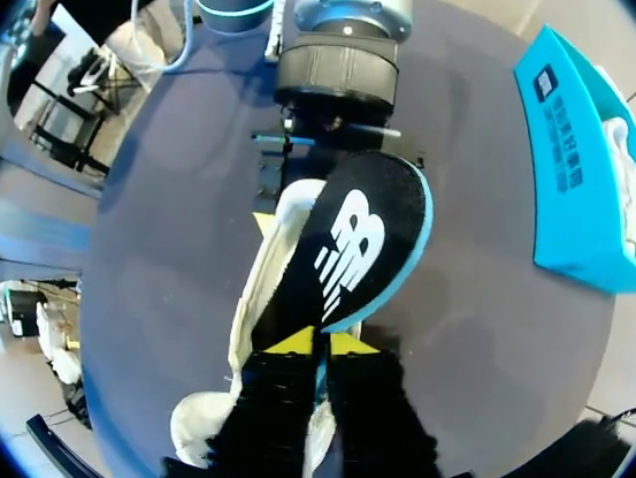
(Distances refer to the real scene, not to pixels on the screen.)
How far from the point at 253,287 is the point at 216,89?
30.5cm

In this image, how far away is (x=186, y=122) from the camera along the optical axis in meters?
0.280

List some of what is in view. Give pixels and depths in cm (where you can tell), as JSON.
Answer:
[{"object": "shoe", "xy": [261, 300], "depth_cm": 15.6}, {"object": "insole", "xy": [359, 243]}]

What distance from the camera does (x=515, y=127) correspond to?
0.787 ft

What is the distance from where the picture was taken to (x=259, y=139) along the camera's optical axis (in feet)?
0.590

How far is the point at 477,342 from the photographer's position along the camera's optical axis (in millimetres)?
207

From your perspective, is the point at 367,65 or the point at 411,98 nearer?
the point at 367,65

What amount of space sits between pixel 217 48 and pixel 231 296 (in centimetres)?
41.3

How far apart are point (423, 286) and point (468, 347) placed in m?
0.092

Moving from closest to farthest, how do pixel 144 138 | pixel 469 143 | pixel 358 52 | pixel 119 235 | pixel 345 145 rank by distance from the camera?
pixel 358 52
pixel 345 145
pixel 469 143
pixel 119 235
pixel 144 138

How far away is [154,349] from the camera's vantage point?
9.23 inches

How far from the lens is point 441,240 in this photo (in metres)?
0.228

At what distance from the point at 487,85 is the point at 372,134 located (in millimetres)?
298

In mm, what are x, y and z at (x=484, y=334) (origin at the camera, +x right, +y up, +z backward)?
(184, -107, -207)

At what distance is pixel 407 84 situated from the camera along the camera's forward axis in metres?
0.261

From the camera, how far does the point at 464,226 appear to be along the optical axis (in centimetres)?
22.8

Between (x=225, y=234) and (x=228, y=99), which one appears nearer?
(x=225, y=234)

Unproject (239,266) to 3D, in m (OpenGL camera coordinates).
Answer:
(-0.081, -0.029, -0.242)
